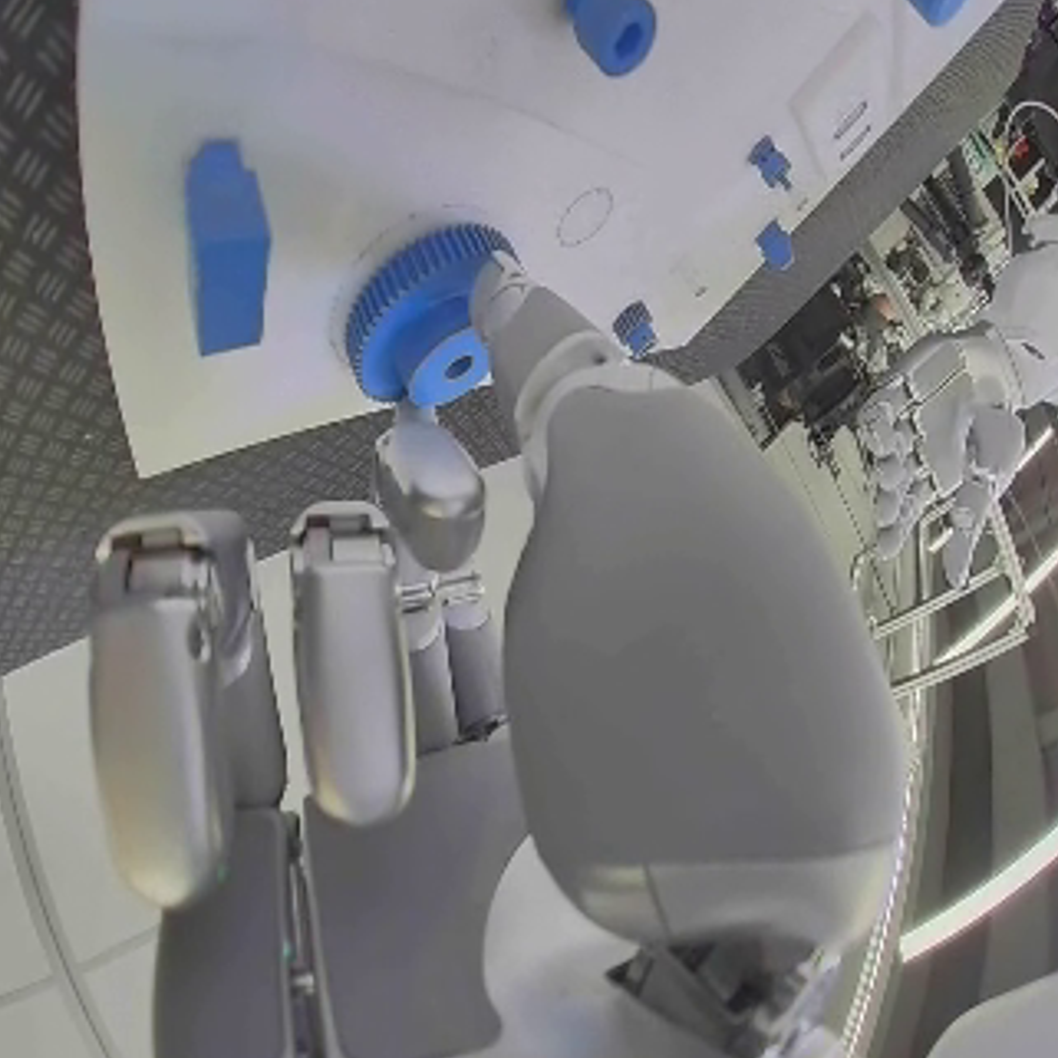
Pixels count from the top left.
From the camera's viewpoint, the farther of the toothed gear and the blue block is the toothed gear.
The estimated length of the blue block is 1.3 in.
